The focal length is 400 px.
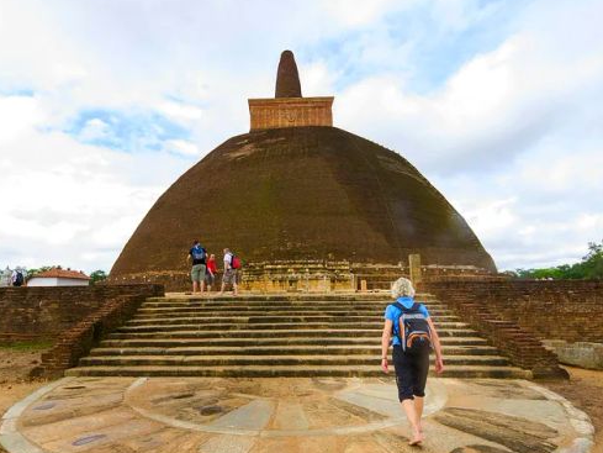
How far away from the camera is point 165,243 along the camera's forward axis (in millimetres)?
18653

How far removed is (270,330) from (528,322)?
636 cm

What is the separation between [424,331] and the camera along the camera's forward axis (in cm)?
323

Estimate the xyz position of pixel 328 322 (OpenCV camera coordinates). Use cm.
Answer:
(48, 178, 739)

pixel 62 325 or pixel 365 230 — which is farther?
pixel 365 230

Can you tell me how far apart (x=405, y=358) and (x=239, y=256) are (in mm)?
14372

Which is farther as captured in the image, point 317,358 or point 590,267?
point 590,267

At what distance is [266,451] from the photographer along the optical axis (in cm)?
310

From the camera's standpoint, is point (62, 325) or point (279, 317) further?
point (62, 325)

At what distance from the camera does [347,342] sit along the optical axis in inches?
260

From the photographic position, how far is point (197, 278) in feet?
32.8

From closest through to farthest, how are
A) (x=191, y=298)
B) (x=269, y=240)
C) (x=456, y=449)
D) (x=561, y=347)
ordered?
(x=456, y=449) → (x=561, y=347) → (x=191, y=298) → (x=269, y=240)

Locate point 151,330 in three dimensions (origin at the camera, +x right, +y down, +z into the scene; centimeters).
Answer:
(-287, 197, 730)

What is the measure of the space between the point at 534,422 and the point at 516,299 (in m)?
6.50

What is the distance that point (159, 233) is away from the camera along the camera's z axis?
19274 millimetres

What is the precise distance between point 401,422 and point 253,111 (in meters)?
23.5

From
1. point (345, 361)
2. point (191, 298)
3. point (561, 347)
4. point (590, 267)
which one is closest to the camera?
point (345, 361)

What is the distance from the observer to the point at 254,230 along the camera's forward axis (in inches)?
706

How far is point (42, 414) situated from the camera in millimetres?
3993

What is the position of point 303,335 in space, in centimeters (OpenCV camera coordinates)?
(2, 190, 694)

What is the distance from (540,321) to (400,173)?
1351 cm

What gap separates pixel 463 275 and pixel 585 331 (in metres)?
8.81

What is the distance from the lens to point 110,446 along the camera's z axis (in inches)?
124
